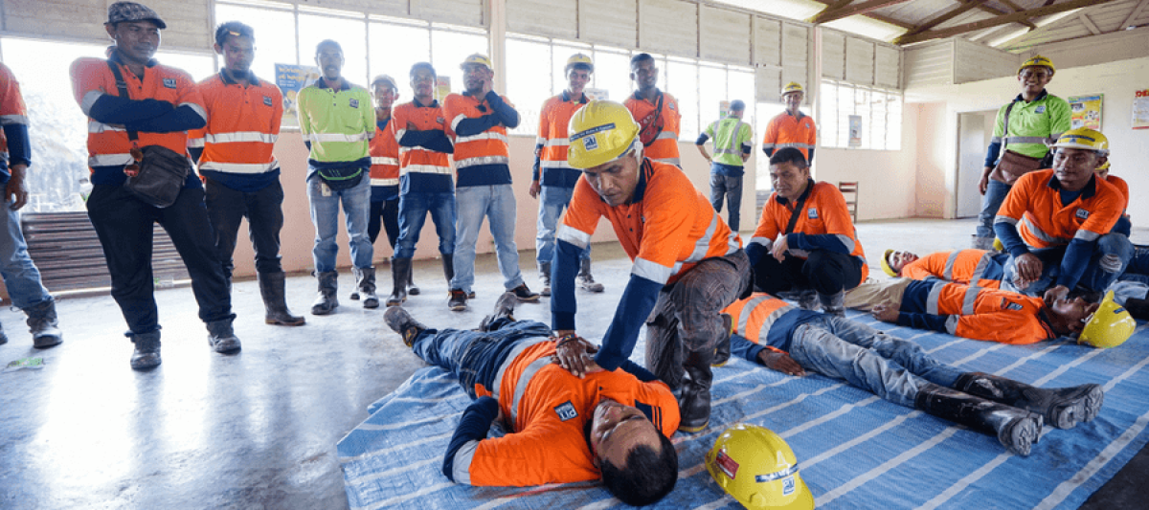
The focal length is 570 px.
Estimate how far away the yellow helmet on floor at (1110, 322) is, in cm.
288.3
